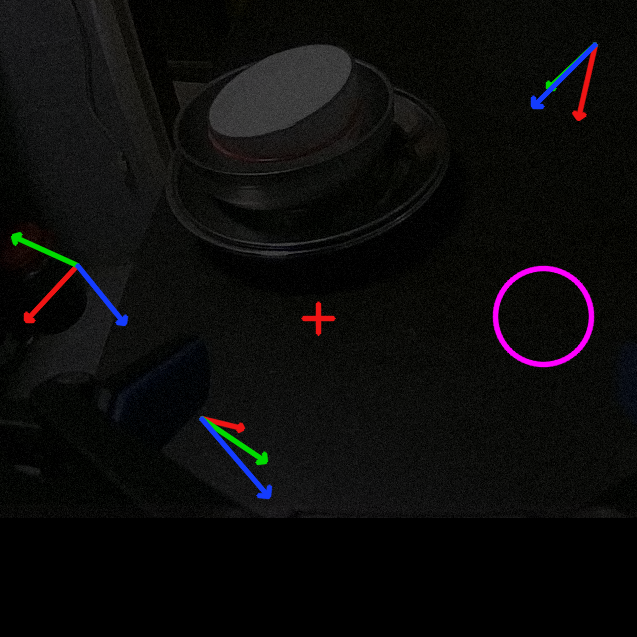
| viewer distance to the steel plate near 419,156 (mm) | 344 |
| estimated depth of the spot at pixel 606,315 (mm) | 282 |
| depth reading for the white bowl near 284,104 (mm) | 322 |
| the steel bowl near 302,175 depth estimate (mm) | 309 |
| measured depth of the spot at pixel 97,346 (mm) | 1298 |
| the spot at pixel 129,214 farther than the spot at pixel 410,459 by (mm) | 1087 |
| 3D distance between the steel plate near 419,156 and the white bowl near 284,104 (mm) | 80 |
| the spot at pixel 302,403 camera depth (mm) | 281 |
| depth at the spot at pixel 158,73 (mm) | 1206 |
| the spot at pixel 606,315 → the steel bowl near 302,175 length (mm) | 163 |
